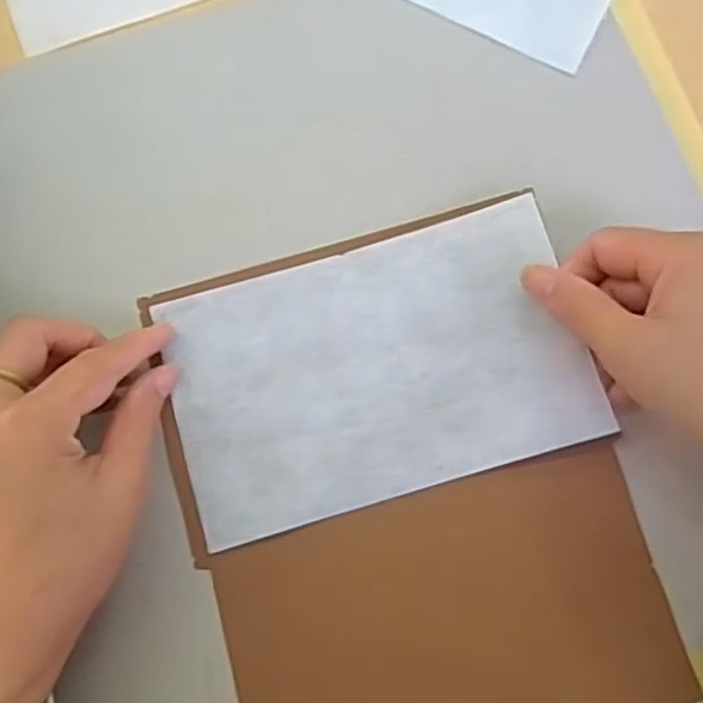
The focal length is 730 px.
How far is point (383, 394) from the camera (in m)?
0.314
